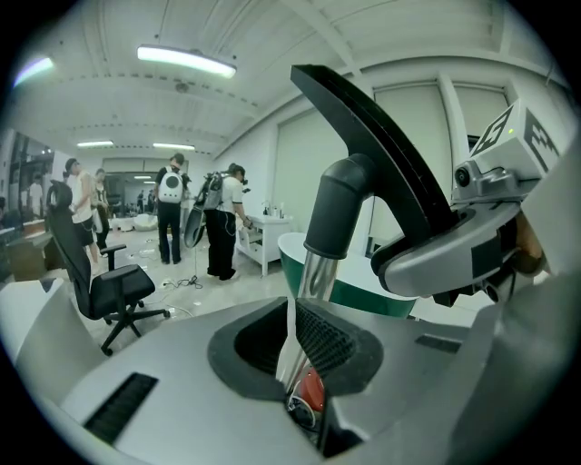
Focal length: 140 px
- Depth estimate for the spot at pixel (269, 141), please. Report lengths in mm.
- It's roughly 2296 mm from the lens.
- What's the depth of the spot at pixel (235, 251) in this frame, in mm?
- Depth: 2435 mm.
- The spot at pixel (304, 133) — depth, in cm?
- Depth: 192.8 cm.
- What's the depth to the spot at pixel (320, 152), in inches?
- It's roughly 69.5 in from the lens.
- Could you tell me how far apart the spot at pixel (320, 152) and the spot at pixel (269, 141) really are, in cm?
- Close to 114.2 cm.
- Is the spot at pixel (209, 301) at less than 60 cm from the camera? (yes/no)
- no
